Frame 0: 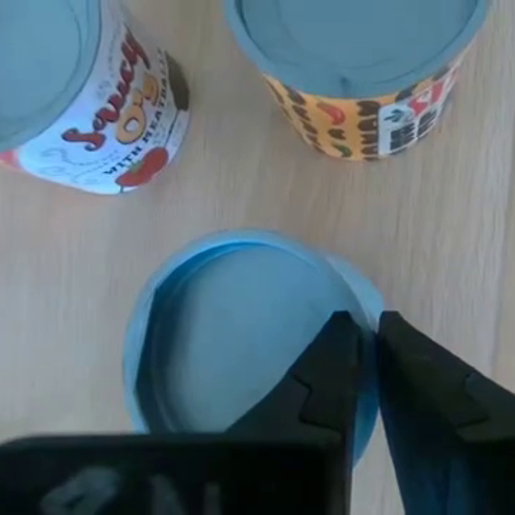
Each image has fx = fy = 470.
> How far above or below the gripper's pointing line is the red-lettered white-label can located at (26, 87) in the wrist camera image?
up by 5.4 centimeters
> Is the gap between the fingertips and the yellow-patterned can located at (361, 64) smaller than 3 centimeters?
no
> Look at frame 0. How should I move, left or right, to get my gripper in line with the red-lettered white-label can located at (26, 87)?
left
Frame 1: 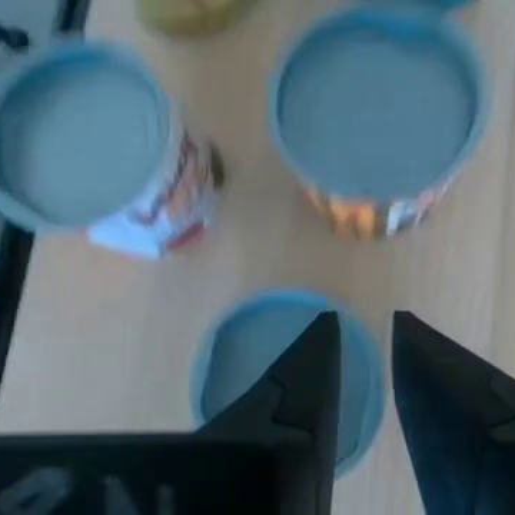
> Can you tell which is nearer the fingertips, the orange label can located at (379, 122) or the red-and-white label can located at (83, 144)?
the orange label can
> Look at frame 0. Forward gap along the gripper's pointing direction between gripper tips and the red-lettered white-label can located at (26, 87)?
3.2 centimeters
